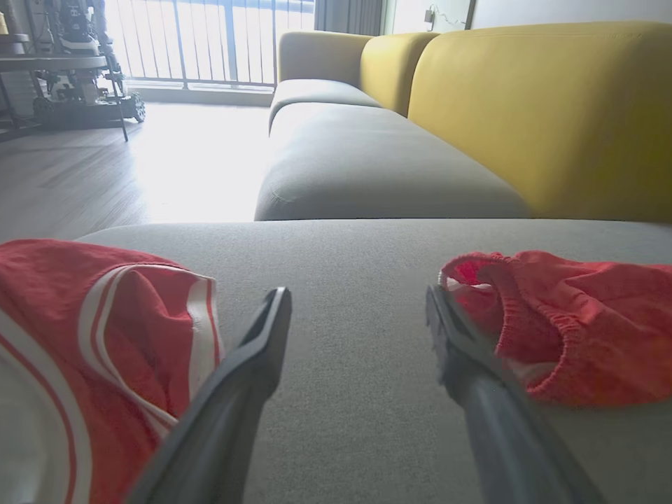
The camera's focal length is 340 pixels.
In this picture, how far from the camera is the spot at <162, 400>?
Answer:
Around 20.4cm
Distance of the spot at <479, 210> from the lens?
Answer:
Around 68.7cm
Is it the case that the spot at <106, 285> is closer to the camera than the spot at <339, 114>?
Answer:
Yes
What distance separates the spot at <8, 21> from the camera?
Answer:
Around 200.6cm
Which has the larger distance to the camera, the spot at <112, 422> or the spot at <54, 164>?
Answer:
The spot at <54, 164>
